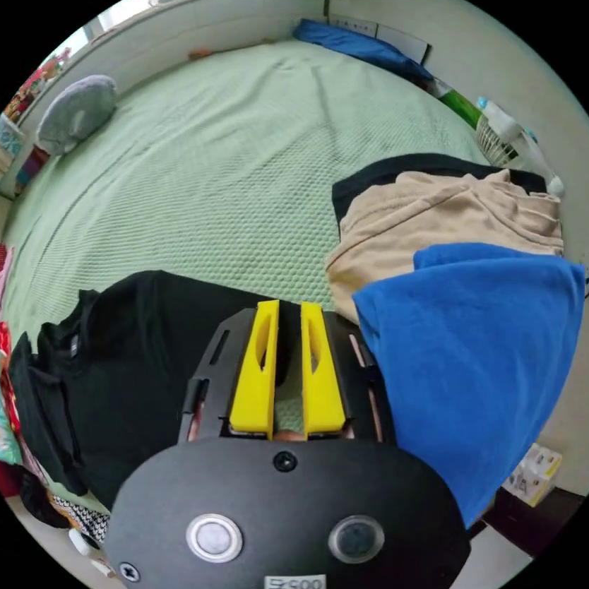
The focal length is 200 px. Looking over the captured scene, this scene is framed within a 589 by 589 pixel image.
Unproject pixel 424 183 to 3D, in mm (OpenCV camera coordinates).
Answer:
(91, -80, 110)

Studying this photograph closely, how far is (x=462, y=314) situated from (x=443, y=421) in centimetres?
5.0

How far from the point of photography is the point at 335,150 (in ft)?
0.784

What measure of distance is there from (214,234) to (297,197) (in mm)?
105

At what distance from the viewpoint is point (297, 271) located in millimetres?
199

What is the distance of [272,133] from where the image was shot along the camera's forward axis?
24.8 cm

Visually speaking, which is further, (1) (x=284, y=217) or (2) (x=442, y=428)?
(1) (x=284, y=217)

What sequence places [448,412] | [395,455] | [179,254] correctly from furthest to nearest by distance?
[179,254] → [448,412] → [395,455]

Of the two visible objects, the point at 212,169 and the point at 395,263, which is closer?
the point at 395,263

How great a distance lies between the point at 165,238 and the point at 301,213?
6.70 inches

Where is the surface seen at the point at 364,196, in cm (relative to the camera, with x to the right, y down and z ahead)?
(5.1, -7.3, 13.3)

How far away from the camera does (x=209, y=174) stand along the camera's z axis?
232 millimetres

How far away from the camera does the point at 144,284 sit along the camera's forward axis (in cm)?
19.6

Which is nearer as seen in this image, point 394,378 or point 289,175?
point 394,378

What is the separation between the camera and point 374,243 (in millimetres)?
114

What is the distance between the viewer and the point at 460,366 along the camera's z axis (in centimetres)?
6.7

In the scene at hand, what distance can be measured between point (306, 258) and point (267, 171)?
135mm

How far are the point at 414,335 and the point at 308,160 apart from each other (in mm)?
251

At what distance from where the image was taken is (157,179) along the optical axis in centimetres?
23.7

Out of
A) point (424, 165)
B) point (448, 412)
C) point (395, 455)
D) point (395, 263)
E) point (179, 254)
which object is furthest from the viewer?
point (179, 254)

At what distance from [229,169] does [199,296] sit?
0.177 meters

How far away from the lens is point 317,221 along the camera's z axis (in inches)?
8.26

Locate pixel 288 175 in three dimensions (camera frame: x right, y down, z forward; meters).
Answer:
(-0.007, -0.150, 0.226)
